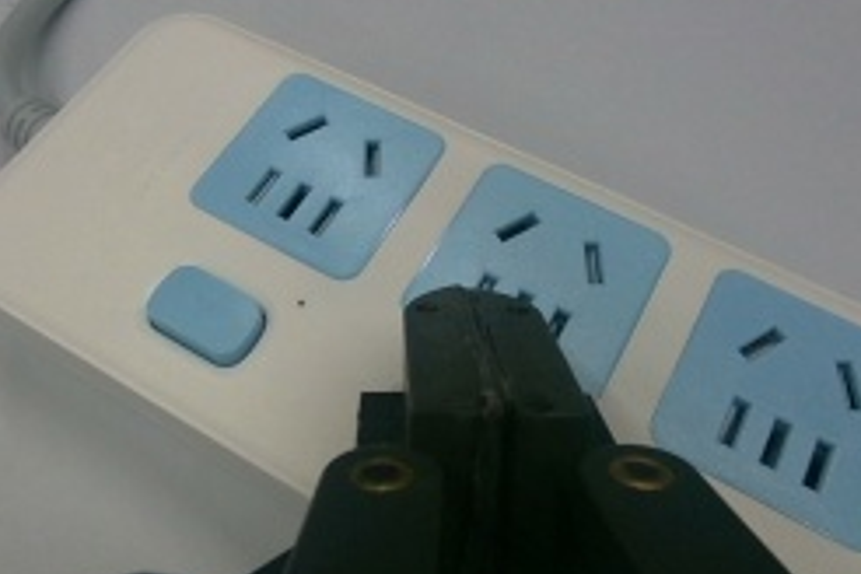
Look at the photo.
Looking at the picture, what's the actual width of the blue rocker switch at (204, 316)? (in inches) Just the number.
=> 0.5
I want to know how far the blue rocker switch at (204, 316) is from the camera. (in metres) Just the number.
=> 0.118
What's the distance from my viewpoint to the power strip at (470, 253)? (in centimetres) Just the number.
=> 12.5
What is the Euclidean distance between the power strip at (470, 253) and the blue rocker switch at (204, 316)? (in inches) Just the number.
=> 1.7
